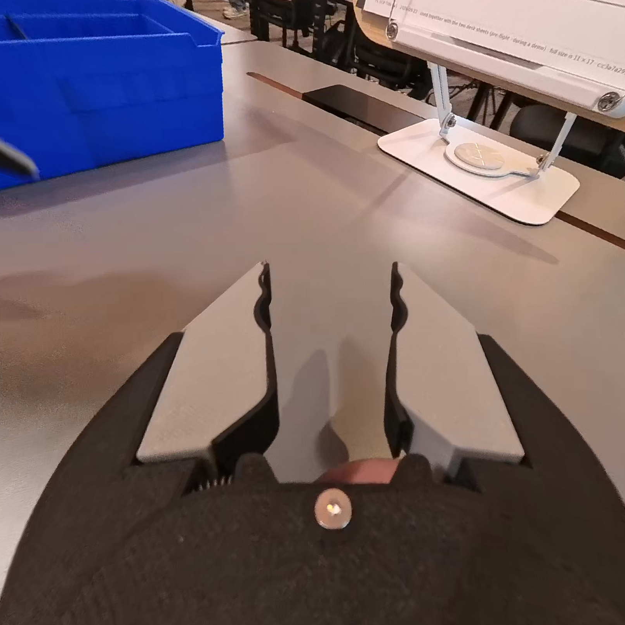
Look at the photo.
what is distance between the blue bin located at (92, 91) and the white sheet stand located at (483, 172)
about 400 mm

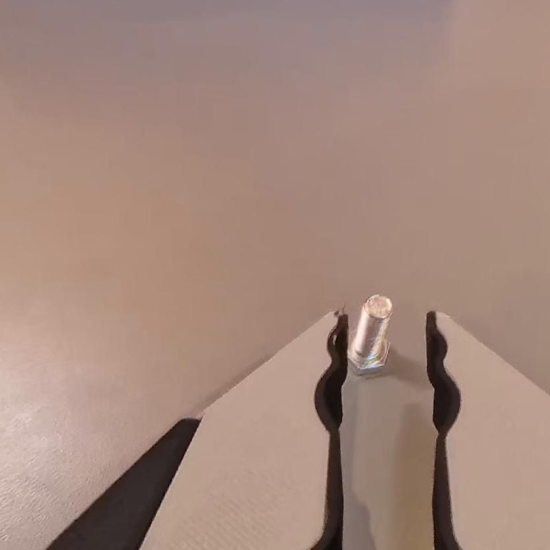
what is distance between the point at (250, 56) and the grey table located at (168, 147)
about 66 mm

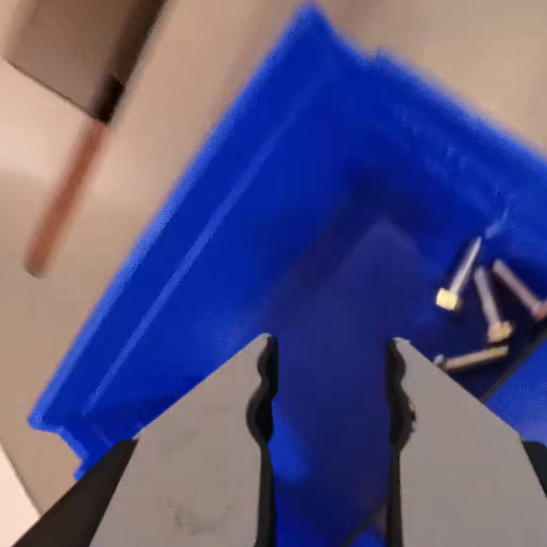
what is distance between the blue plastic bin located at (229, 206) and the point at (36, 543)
about 182 mm

